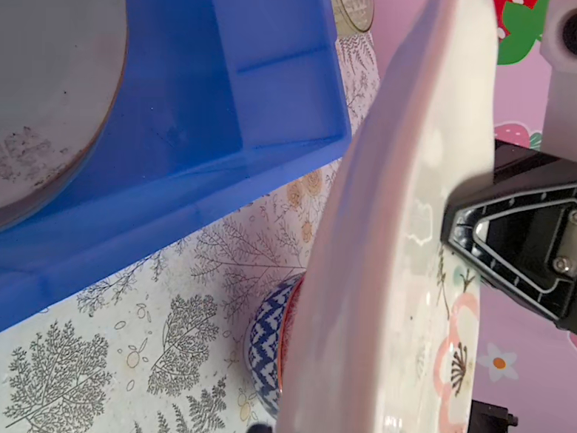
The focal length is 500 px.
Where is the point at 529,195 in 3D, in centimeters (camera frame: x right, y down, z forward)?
(10.1, -0.8, 20.4)

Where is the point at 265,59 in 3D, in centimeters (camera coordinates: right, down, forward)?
(-1.7, -11.5, 37.9)

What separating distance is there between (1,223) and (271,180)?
0.427 feet

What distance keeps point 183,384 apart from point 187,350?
0.02 m

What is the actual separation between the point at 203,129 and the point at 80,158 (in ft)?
0.43

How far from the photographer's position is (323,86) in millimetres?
362

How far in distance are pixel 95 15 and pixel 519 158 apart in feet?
0.74

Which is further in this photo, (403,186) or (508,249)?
(508,249)

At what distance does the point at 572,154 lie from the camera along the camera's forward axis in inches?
9.41

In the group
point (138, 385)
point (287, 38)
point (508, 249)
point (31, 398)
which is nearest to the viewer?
point (508, 249)

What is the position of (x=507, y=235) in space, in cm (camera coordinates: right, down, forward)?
(10.1, 0.8, 22.6)

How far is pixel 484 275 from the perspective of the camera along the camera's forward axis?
219mm

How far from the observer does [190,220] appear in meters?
0.23

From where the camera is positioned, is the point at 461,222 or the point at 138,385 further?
the point at 138,385

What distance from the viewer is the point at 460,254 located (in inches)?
7.90

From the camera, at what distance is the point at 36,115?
9.24 inches

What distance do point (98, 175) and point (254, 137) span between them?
0.467ft

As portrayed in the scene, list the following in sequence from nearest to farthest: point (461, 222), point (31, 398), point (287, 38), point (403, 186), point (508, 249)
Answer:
point (403, 186) → point (461, 222) → point (508, 249) → point (31, 398) → point (287, 38)

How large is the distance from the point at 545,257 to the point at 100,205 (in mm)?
231

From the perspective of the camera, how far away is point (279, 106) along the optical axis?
384mm

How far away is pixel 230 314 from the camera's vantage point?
39.7 centimetres

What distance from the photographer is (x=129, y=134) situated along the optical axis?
12.33 inches

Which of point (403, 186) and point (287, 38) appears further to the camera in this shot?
point (287, 38)
